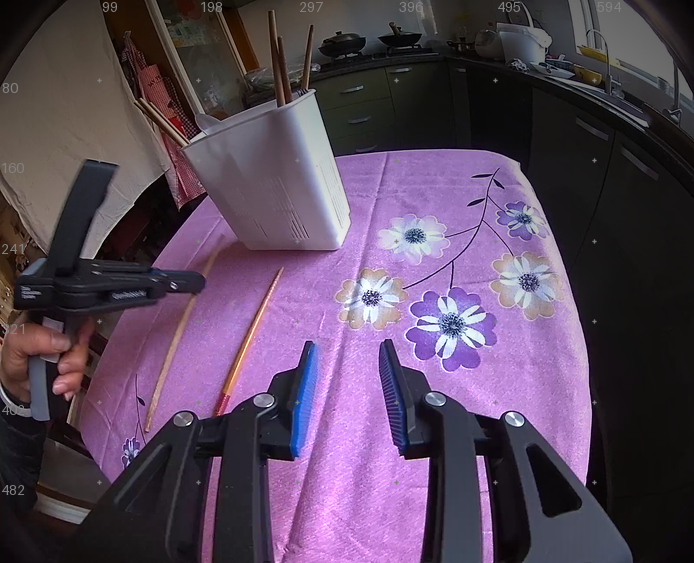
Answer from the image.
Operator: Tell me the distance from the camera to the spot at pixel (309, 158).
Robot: 19.8 centimetres
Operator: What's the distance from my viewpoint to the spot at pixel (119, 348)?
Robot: 28.5 centimetres
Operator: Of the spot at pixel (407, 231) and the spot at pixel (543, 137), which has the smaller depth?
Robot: the spot at pixel (407, 231)
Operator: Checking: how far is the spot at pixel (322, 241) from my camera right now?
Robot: 27.2 centimetres
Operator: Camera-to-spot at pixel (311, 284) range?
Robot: 26.0 centimetres
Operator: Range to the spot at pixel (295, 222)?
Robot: 25.8 centimetres
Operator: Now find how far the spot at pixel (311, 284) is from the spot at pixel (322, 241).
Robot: 4.8 centimetres
